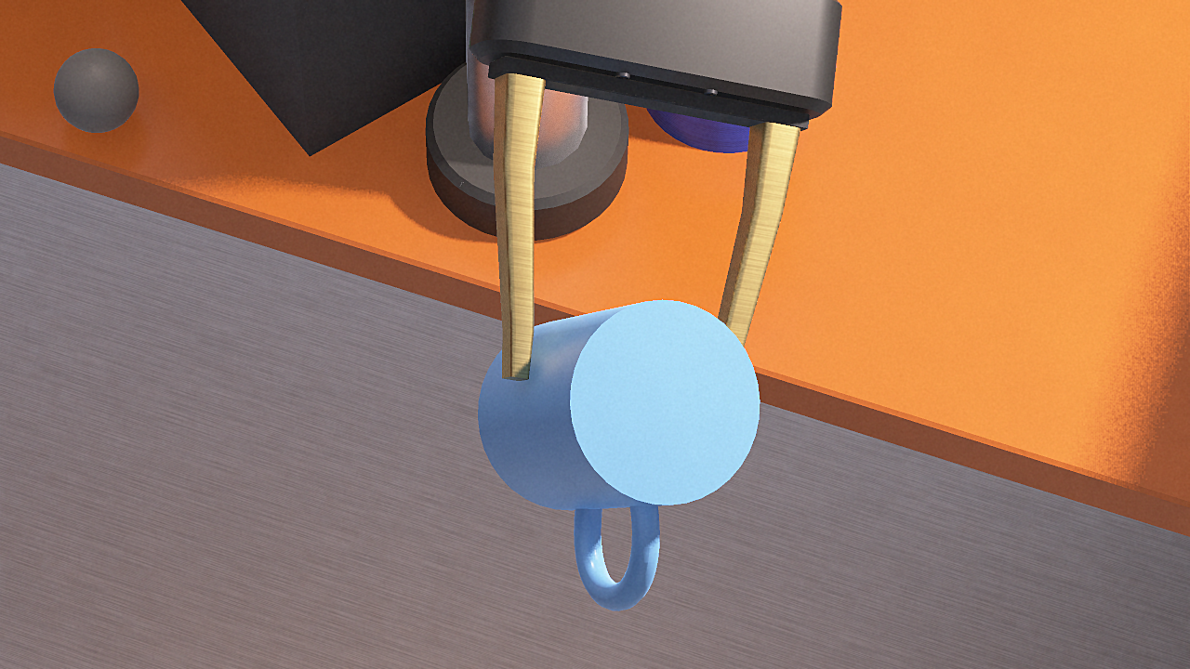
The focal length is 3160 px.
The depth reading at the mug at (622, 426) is 1.1 m.
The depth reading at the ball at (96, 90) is 1.6 m.
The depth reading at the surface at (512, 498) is 2.4 m.
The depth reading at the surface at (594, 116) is 1.6 m.
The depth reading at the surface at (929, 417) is 1.5 m.
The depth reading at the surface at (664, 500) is 1.1 m.
